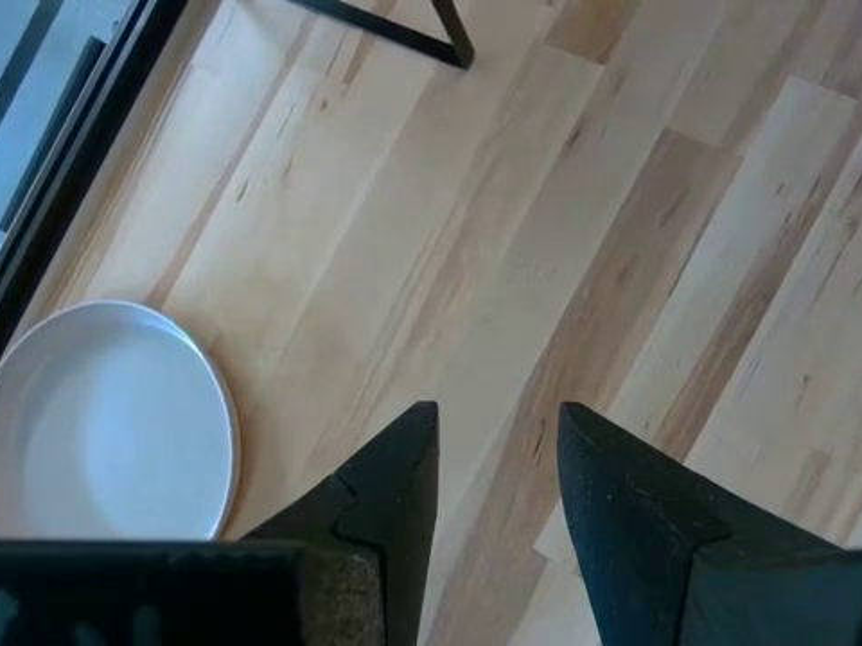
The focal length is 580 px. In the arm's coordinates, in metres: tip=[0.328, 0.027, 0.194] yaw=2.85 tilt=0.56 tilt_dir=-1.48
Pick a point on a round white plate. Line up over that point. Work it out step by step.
Round white plate: pixel (103, 440)
Going straight down, the gripper lands at: (562, 425)
Error right in the picture ≈ -0.284 m
Error up in the picture ≈ -0.009 m
Picture right, in the arm's axes = (cos(yaw), sin(yaw)) = (cos(2.85), sin(2.85)) = (-0.958, 0.287)
Picture up, in the arm's axes = (-sin(yaw), cos(yaw)) = (-0.287, -0.958)
Move = error right * picture right + error up * picture up = -0.284 * (-0.958, 0.287) + (-0.009) * (-0.287, -0.958) = (0.275, -0.073) m
New position = tip + move = (0.328, 0.027) + (0.275, -0.073) = (0.603, -0.046) m
Length of the move = sqrt(0.275^2 + (-0.073)^2) = 0.285 m
Already lined up (within 0.02 m)? 0.285 >= 0.02, so no
